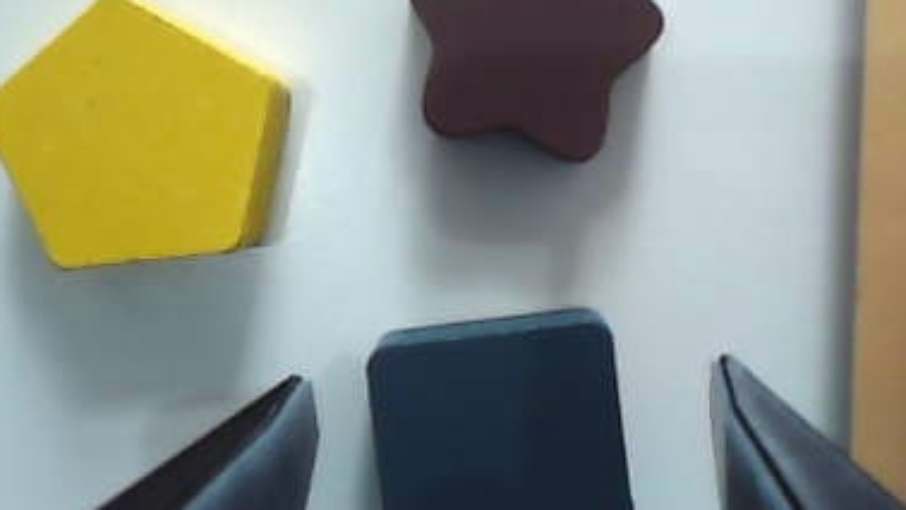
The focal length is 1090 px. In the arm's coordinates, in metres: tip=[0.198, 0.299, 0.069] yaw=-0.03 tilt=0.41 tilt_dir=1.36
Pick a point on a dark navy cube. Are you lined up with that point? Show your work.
Dark navy cube: pixel (499, 441)
Where the gripper would land: (507, 391)
Error right in the image ≈ -0.001 m
Error up in the image ≈ -0.007 m
Image right, in the arm's axes = (cos(yaw), sin(yaw)) = (cos(-0.03), sin(-0.03)) = (1.000, -0.030)
Image up, in the arm's axes = (-sin(yaw), cos(yaw)) = (0.030, 1.000)
Move = error right × image right + error up × image up = -0.001 × (1.000, -0.030) + (-0.007) × (0.030, 1.000) = (-0.001, -0.007) m
Goal = tip + move = (0.198, 0.299) + (-0.001, -0.007) = (0.197, 0.292) m
Distance to move = √((-0.001)² + (-0.007)²) = 0.007 m
Lined up (within 0.02 m)? 0.007 < 0.02, so yes
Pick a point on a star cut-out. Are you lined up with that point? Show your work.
Star cut-out: pixel (530, 27)
Where the gripper would land: (507, 391)
Error right in the image ≈ 0.000 m
Error up in the image ≈ 0.047 m
Image right, in the arm's axes = (cos(yaw), sin(yaw)) = (cos(-0.03), sin(-0.03)) = (1.000, -0.030)
Image up, in the arm's axes = (-sin(yaw), cos(yaw)) = (0.030, 1.000)
Move = error right × image right + error up × image up = 0.000 × (1.000, -0.030) + 0.047 × (0.030, 1.000) = (0.001, 0.047) m
Goal = tip + move = (0.198, 0.299) + (0.001, 0.047) = (0.199, 0.346) m
Distance to move = √(0.001² + 0.047²) = 0.047 m
Lined up (within 0.02 m)? 0.047 ≥ 0.02, so no
